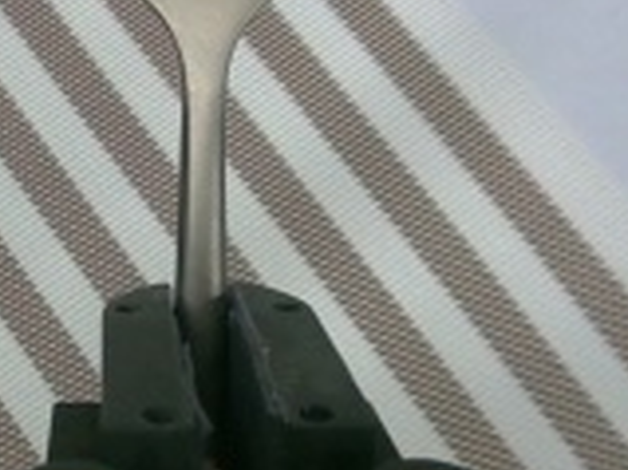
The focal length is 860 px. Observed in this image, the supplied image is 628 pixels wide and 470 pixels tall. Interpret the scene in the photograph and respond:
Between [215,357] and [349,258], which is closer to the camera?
[215,357]

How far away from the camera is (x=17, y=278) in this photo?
0.200 m

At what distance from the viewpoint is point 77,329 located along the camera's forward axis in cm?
19.9

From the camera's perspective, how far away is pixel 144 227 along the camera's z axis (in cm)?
20.8

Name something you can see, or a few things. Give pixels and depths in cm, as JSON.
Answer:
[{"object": "fork", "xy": [203, 61], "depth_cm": 9.1}]

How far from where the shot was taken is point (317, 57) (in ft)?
0.735

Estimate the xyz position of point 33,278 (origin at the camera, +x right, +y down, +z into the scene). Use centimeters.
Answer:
(-6.8, 1.0, 20.0)

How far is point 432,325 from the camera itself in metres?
0.214

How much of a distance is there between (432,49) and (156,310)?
15.6cm

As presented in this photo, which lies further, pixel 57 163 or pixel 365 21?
pixel 365 21

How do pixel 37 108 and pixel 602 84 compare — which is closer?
pixel 37 108

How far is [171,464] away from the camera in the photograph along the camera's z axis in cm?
6.8

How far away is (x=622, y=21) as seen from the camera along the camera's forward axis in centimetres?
23.9

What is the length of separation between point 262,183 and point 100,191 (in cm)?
4.0

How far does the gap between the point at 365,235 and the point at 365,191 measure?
0.011 m

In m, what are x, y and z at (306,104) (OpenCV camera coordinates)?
(-0.003, -0.032, 0.221)

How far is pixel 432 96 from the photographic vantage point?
227 mm
